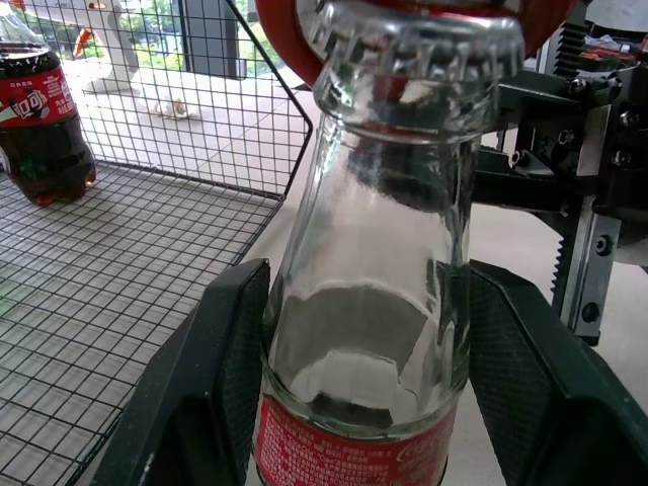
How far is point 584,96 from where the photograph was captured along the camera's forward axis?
0.12 m

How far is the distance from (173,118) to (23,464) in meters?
0.40

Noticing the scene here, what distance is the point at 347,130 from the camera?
0.07 metres

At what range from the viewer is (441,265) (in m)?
0.07

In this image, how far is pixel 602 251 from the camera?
0.12m

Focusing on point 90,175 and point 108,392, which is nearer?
point 108,392

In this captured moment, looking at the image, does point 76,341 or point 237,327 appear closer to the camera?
point 237,327

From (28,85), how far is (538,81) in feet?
0.98

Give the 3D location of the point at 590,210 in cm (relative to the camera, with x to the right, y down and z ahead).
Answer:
(7.8, -1.0, 11.5)

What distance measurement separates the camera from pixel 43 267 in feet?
0.84

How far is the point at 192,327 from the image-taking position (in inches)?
2.80

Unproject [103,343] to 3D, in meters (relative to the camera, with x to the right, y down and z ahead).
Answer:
(-0.116, 0.053, 0.214)

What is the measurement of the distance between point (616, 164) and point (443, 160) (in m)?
0.07

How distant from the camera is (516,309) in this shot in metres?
0.07

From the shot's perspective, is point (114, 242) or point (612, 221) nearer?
point (612, 221)

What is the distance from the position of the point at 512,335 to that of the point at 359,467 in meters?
0.04

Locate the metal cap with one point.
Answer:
(417,42)

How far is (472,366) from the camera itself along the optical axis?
0.09 meters
